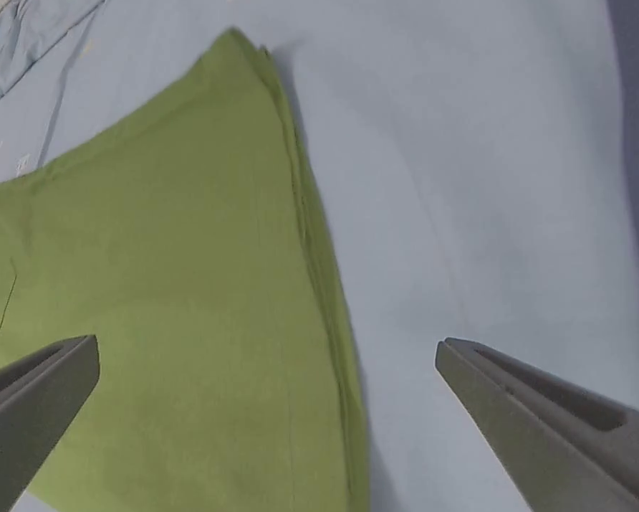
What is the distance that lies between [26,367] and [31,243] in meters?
0.29

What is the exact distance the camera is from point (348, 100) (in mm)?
169

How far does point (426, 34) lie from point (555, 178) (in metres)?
0.09

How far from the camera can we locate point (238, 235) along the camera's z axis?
175 millimetres

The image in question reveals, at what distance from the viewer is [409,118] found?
0.499 feet

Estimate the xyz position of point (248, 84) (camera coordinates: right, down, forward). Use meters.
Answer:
(-0.039, -0.095, 0.192)

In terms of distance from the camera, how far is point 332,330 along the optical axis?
149 mm

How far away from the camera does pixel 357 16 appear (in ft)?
0.58

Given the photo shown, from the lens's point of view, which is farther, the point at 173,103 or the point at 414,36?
the point at 173,103

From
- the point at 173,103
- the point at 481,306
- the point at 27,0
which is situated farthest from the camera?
the point at 27,0

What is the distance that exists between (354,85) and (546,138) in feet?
0.30

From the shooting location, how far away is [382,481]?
12.9cm

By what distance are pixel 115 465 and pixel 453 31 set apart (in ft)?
0.87

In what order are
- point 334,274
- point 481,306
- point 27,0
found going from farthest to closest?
point 27,0 → point 334,274 → point 481,306

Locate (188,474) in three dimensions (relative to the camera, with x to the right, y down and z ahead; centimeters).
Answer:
(-5.2, 9.6, 14.8)

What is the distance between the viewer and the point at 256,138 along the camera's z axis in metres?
0.18

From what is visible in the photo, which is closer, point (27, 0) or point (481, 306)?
point (481, 306)

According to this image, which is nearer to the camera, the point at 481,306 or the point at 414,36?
the point at 481,306

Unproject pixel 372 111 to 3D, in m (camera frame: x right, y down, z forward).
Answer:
(0.026, -0.065, 0.162)

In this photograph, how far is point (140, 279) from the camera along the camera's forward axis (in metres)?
0.20

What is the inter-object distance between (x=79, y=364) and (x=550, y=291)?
0.14m

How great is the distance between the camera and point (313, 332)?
0.484ft

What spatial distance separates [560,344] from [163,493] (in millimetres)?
165
